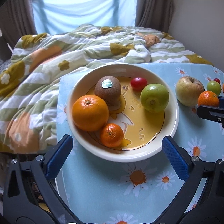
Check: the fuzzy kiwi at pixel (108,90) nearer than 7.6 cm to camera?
No.
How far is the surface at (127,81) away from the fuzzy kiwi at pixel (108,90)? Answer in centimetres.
7.6 cm.
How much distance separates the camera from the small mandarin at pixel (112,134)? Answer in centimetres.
14.5 cm.
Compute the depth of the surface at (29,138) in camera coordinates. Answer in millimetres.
365 mm.
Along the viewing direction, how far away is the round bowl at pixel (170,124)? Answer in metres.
0.161 m.
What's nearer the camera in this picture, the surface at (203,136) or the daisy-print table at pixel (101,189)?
The daisy-print table at pixel (101,189).
